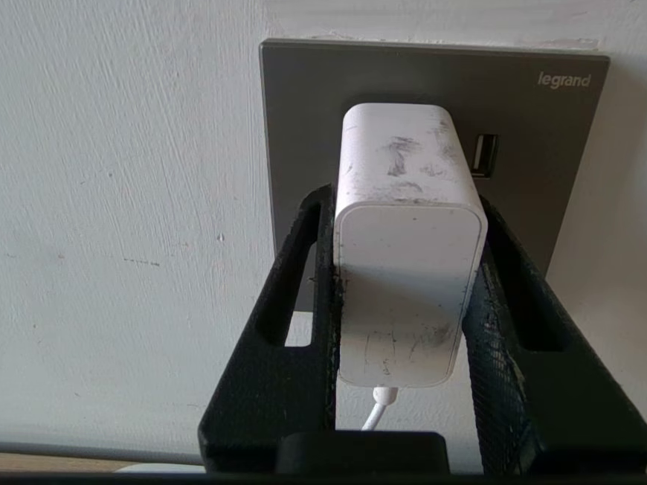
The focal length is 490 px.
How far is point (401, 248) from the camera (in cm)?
9.6
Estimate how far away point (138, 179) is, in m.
0.158
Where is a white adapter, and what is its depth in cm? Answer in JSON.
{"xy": [409, 247], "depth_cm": 9.6}
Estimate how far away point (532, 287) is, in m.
0.092
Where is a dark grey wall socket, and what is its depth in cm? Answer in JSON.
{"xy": [435, 83], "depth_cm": 12.9}
